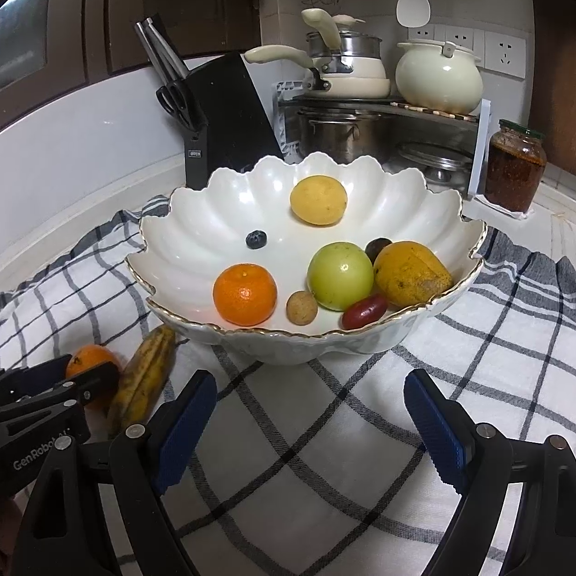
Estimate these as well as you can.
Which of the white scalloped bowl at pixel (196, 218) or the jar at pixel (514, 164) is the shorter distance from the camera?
The white scalloped bowl
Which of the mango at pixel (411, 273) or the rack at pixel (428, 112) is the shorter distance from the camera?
The mango
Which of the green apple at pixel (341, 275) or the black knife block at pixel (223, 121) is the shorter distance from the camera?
The green apple
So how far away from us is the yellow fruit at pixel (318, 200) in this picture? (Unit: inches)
10.7 in
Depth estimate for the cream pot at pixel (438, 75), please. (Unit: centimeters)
31.1 cm
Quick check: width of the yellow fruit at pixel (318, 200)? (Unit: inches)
2.4 in
